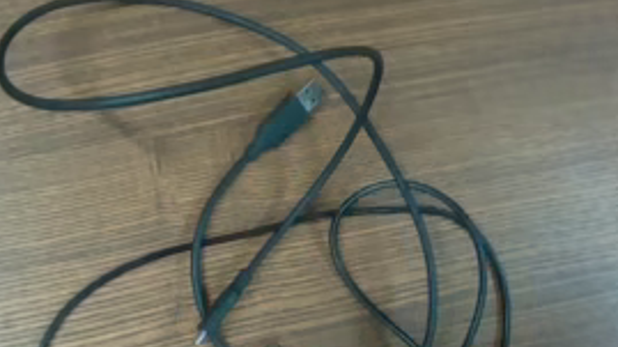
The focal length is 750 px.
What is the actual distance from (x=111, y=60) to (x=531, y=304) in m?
0.242

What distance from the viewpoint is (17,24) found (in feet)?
1.119

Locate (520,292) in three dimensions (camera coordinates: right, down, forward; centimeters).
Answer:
(10.6, 6.0, 38.6)

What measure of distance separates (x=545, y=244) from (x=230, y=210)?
0.539ft

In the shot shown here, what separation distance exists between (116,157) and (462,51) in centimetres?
18.9

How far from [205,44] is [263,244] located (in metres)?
0.103

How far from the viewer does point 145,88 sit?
35.6 cm

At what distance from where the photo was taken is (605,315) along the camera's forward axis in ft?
1.298

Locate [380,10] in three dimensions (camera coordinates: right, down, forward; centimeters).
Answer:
(3.6, -8.5, 39.4)

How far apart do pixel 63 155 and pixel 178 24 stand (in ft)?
0.282

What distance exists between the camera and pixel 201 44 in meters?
0.366

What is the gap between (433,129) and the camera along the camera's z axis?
389mm

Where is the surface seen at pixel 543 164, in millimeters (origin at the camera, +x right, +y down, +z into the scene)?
(122, -5, 402)

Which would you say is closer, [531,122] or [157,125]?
[157,125]

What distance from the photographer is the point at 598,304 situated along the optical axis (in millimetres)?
396

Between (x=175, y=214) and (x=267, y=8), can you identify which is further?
(x=267, y=8)

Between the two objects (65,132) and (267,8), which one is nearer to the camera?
(65,132)

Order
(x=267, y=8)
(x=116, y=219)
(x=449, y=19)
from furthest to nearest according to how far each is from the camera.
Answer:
(x=449, y=19) > (x=267, y=8) > (x=116, y=219)

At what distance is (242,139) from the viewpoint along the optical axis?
36.3 cm

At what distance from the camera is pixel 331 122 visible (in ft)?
1.235

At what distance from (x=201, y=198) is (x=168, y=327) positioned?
0.062m

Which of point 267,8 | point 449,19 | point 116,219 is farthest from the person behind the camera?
point 449,19

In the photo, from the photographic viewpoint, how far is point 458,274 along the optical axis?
379 mm
